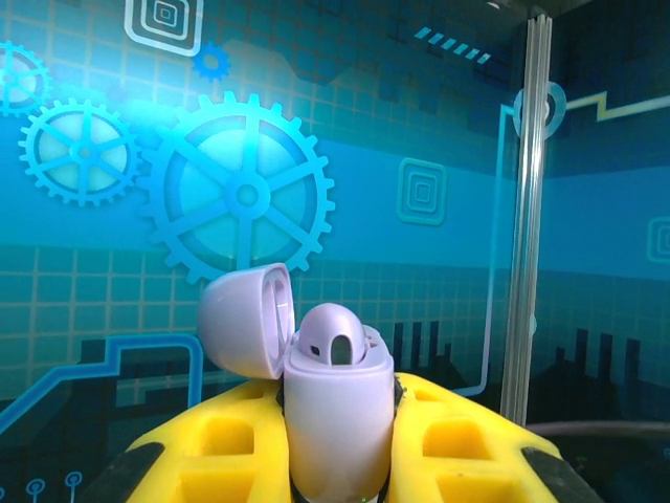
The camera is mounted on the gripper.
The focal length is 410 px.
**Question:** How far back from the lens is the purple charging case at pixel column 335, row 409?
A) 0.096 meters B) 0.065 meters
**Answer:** B

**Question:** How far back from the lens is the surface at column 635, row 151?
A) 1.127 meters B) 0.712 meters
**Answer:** B

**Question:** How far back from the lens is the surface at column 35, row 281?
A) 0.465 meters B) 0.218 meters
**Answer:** A

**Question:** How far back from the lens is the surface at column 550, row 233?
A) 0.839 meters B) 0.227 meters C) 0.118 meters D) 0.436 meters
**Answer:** A

